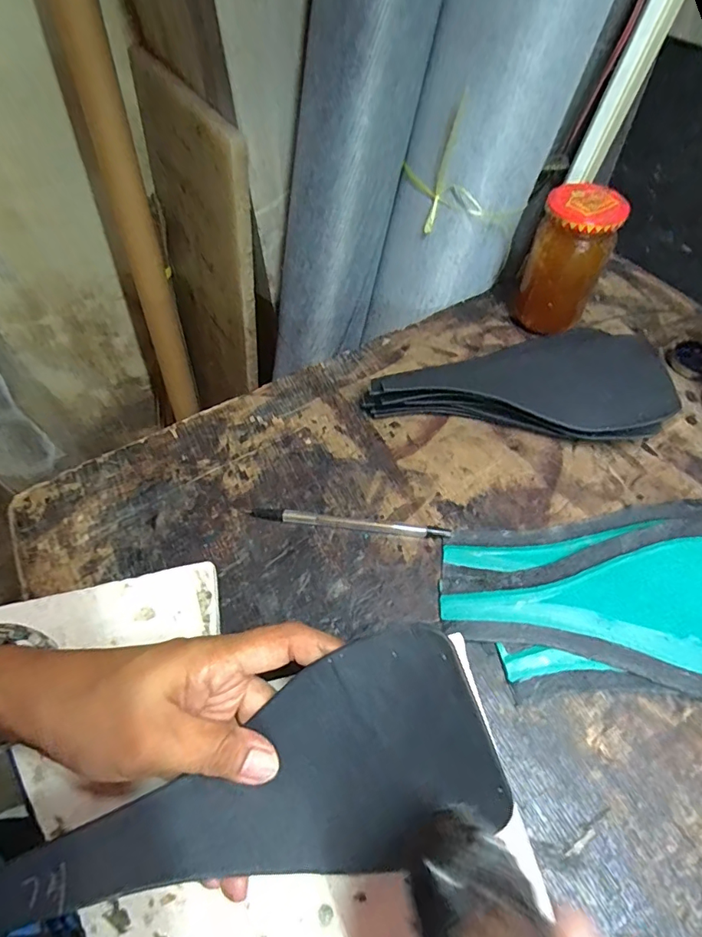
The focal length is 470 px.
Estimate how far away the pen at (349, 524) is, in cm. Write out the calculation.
Opposite edges: (249, 512), (451, 536)
Actual size parallel to the image plane ~ 14.3 cm
Apparent size = sqrt((451 - 249)**2 + (536 - 512)**2) = 203 px
Depth = focal length * actual size / apparent size = 470 * 14.3 / 203 = 33.1 cm
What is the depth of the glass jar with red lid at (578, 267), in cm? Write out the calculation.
Opposite edges: (596, 184), (529, 332)
Actual size parallel to the image plane ~ 14.0 cm
Apparent size = sqrt((596 - 529)**2 + (332 - 184)**2) = 162 px
Depth = focal length * actual size / apparent size = 470 * 14.0 / 162 = 40.6 cm
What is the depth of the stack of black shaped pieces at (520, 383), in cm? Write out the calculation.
Opposite edges: (362, 399), (681, 401)
Actual size parallel to the image plane ~ 25.6 cm
Apparent size = sqrt((681 - 362)**2 + (401 - 399)**2) = 319 px
Depth = focal length * actual size / apparent size = 470 * 25.6 / 319 = 37.7 cm
